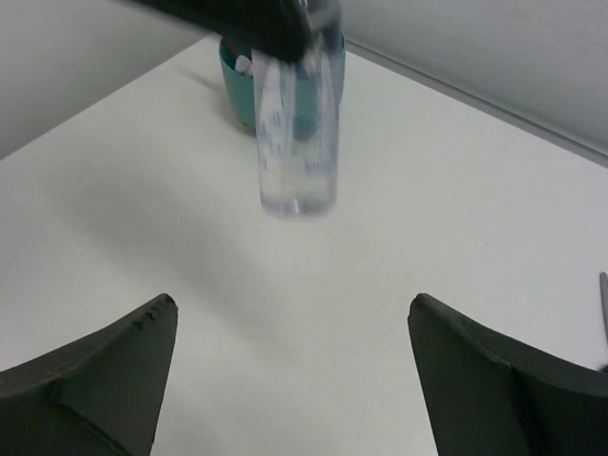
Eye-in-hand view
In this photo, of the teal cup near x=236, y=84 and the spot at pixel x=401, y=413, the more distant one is the teal cup near x=236, y=84.
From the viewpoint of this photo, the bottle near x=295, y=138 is 0.157 metres away.
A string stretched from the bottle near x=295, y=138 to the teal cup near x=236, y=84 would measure 0.361 metres.
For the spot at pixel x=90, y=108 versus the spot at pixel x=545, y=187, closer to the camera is the spot at pixel x=545, y=187.
